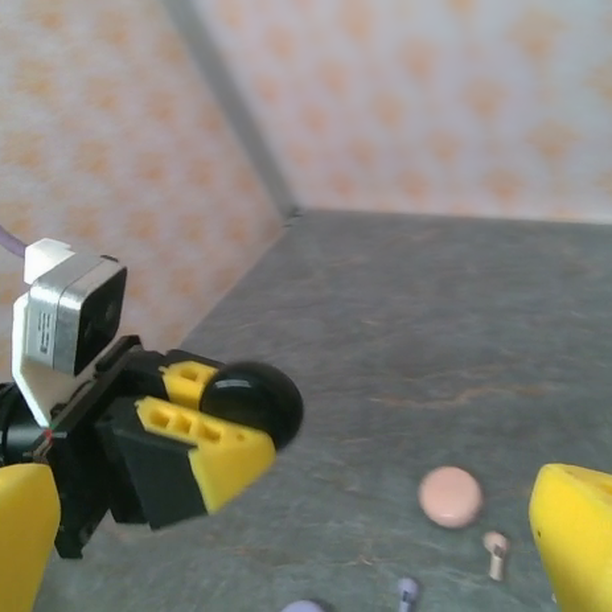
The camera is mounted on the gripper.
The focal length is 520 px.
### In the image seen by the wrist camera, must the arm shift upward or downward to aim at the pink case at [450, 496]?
down

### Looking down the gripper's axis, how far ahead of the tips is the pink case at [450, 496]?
23.9 cm

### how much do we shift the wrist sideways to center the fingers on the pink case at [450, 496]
right by 13.0 cm

